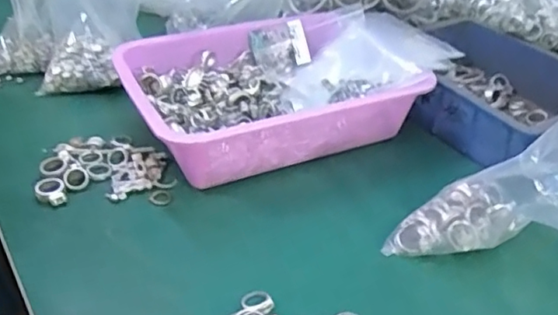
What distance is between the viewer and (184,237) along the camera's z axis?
0.504m

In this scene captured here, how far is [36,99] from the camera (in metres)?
0.689

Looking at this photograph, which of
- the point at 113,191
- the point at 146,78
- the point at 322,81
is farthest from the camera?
the point at 322,81

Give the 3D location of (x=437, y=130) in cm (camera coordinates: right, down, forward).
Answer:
(17.7, -3.0, 63.6)

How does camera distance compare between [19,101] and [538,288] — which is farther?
[19,101]

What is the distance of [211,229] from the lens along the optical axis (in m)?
0.516

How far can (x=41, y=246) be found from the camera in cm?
49.6

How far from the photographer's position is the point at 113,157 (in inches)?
23.19

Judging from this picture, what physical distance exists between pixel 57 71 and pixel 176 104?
17.4 cm

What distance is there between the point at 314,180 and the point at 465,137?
0.171 metres

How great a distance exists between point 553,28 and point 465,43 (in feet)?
0.369

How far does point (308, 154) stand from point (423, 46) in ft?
0.686

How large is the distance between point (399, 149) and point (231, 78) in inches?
8.15

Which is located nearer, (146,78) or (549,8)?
(146,78)

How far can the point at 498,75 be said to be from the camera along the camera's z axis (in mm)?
717

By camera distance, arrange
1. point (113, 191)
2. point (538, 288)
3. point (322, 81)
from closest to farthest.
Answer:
point (538, 288), point (113, 191), point (322, 81)

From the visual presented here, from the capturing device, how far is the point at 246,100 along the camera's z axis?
0.642m

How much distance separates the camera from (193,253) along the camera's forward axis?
489 millimetres

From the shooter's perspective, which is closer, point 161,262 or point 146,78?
point 161,262

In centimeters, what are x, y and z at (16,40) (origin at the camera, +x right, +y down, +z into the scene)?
(-32.3, -14.5, 71.9)

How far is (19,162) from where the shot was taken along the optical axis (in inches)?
22.76

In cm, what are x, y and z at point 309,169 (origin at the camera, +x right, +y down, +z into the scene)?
(3.2, 1.3, 59.5)

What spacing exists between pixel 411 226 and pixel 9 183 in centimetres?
37.3
